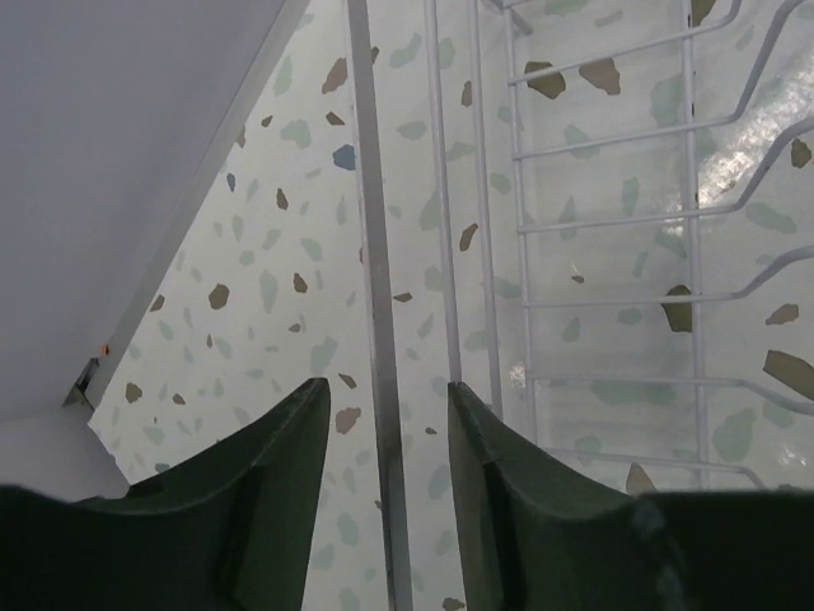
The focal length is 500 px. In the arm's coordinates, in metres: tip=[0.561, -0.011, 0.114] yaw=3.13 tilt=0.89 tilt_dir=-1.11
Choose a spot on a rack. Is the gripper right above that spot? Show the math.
Rack: at (515, 26)
Spot straight below the gripper: (495, 348)
Error right in the picture: about 0.007 m
Error up in the picture: about 0.144 m
Picture right, in the arm's axes = (cos(yaw), sin(yaw)) = (cos(3.13), sin(3.13)) = (-1.000, 0.012)
Picture up, in the arm's axes = (-sin(yaw), cos(yaw)) = (-0.012, -1.000)
Move = error right * picture right + error up * picture up = 0.007 * (-1.000, 0.012) + 0.144 * (-0.012, -1.000) = (-0.009, -0.144) m
New position = tip + move = (0.561, -0.011) + (-0.009, -0.144) = (0.552, -0.155) m
Length of the move = sqrt((-0.009)^2 + (-0.144)^2) = 0.144 m
Lined up (within 0.02 m)? 0.144 >= 0.02, so no
